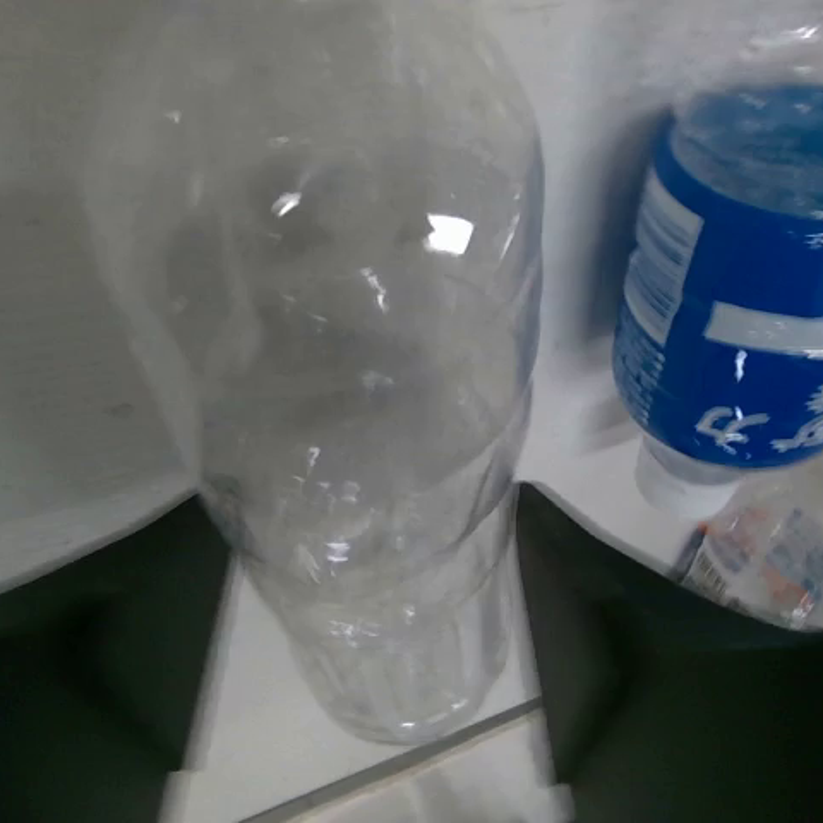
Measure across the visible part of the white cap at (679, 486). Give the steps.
Real size ≈ 2.8 cm
Edges: (637, 468), (725, 505)
Apparent size = √((725 − 637)² + (505 − 468)²) = 95 px
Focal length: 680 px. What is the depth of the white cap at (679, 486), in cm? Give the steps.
Depth = focal length × real size ÷ apparent size = 680 × 2.8 ÷ 95 = 20.0 cm
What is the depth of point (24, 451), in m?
0.14
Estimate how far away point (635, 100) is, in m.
0.14
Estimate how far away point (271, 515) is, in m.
0.13
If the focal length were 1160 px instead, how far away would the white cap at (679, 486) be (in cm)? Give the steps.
Depth = focal length × real size ÷ apparent size = 1160 × 2.8 ÷ 95 = 34.2 cm
